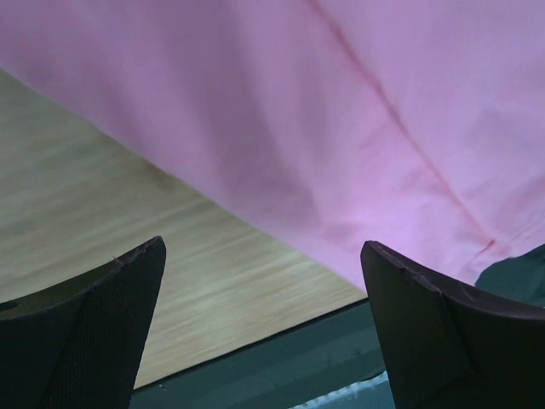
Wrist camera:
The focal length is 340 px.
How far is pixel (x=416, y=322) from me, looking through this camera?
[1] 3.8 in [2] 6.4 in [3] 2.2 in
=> 1
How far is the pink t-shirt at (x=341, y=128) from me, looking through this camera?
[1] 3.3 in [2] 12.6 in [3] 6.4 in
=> 3
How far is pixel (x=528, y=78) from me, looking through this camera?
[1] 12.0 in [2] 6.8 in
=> 2
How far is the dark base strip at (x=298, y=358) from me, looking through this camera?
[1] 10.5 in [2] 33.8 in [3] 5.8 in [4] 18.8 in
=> 1
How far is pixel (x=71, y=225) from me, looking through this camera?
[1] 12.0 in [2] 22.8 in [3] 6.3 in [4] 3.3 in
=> 3
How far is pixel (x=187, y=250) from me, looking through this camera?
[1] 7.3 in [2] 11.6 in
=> 1
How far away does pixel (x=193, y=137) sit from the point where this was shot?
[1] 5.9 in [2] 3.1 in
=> 1
